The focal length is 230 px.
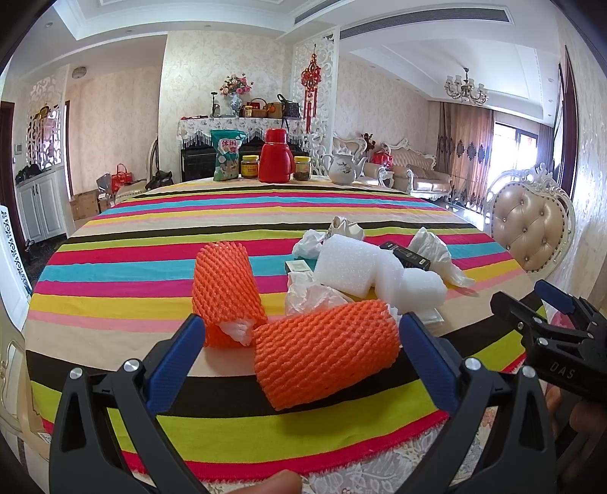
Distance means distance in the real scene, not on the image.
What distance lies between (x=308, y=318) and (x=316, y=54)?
3.191m

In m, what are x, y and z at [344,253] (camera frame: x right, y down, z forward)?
(0.048, 0.004, 0.268)

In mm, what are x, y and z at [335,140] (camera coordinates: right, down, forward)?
(519, -1720, 3386)

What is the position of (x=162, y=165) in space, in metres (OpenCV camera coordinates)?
(-1.675, -1.017, 2.311)

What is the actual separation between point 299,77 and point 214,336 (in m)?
3.331

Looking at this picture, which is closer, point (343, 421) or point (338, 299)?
point (343, 421)

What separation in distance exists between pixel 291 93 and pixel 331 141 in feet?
3.600

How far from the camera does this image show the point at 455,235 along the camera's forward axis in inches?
22.33

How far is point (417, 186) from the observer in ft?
12.483

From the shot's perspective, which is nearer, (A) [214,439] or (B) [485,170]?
(A) [214,439]

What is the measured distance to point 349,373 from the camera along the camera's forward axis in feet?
0.517

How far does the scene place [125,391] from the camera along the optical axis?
0.161ft

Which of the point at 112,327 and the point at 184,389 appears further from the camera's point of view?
the point at 112,327

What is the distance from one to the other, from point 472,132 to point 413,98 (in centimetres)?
157.4

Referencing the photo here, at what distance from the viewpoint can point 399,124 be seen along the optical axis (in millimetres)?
4132

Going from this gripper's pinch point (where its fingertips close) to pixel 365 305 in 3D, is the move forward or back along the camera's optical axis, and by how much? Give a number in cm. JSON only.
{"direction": "forward", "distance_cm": 6.8}

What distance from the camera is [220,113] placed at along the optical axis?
2399 mm

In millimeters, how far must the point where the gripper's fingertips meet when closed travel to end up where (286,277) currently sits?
214

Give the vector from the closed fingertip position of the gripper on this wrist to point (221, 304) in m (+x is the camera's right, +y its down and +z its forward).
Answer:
(-0.074, 0.015, 0.073)

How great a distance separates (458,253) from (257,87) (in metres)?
3.119

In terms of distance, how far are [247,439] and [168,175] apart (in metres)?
2.671

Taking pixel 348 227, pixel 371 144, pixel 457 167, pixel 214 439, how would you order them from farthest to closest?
pixel 457 167
pixel 371 144
pixel 348 227
pixel 214 439

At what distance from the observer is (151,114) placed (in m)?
2.755

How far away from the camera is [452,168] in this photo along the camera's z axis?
4554 millimetres

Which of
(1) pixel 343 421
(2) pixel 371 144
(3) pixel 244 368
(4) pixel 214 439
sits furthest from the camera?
(2) pixel 371 144

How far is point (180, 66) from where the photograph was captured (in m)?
1.869

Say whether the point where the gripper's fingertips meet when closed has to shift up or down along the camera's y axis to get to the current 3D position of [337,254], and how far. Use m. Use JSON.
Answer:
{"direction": "up", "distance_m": 0.030}
